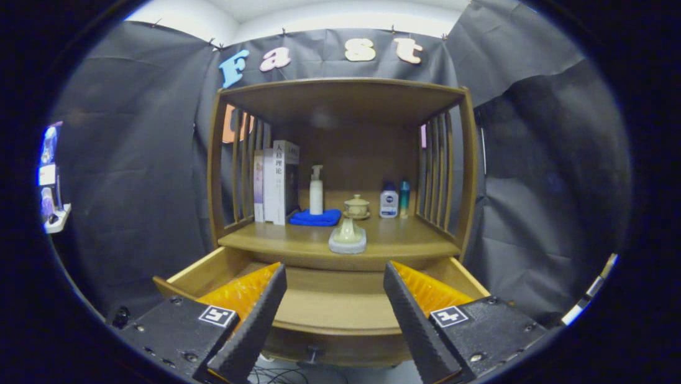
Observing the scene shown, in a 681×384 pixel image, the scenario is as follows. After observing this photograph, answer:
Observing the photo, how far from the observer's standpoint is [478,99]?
2.333 ft

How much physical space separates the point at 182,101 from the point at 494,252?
201.1cm

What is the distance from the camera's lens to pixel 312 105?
0.47 metres

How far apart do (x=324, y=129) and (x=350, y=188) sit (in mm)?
260

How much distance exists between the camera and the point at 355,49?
96.8cm

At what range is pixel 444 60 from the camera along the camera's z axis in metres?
0.85

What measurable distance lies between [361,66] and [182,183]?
1.40 meters

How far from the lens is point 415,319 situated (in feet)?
0.24

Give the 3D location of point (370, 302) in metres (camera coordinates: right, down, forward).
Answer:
(0.064, 0.273, 0.363)

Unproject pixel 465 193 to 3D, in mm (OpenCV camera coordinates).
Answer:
(250, 5, 345)

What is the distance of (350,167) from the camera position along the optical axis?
691mm

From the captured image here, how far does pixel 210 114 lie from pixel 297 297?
1288 mm

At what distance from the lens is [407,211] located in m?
0.67

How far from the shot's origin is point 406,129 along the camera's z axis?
25.98 inches

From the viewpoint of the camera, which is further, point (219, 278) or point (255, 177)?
point (255, 177)

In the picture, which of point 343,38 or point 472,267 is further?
point 343,38

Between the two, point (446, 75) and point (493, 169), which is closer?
point (493, 169)
